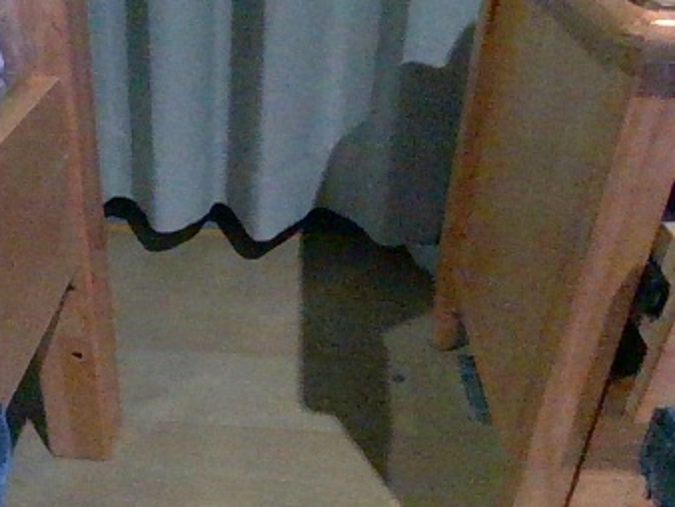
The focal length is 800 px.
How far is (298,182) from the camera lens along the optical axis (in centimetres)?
107.6

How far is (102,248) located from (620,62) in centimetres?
39.6

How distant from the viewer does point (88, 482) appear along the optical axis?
0.726 metres

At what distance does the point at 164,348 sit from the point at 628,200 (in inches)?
23.43

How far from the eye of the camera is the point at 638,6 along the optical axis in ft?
1.365

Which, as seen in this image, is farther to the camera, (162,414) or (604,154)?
(162,414)

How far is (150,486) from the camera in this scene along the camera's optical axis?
28.67 inches

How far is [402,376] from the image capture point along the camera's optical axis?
2.972 feet

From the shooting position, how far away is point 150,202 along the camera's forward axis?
41.33 inches

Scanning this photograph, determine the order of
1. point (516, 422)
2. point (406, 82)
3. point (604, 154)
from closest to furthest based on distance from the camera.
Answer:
point (604, 154)
point (516, 422)
point (406, 82)

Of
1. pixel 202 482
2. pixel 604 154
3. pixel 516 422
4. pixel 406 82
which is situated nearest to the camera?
pixel 604 154

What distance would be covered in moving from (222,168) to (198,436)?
0.414 metres

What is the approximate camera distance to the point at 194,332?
94.5cm

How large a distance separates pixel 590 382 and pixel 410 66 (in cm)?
53.6

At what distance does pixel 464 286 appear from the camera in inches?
30.04

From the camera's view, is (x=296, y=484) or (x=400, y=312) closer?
(x=296, y=484)

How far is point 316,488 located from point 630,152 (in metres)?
0.443

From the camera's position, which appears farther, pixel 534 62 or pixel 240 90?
pixel 240 90

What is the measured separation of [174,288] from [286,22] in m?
0.362

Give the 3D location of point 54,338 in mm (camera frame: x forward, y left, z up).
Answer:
(649, 238, -71)

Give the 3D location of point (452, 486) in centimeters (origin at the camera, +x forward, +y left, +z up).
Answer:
(76.6, -10.7, -22.0)

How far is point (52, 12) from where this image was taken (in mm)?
510

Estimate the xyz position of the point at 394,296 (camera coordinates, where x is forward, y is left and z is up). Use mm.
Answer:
(1051, -72, -56)
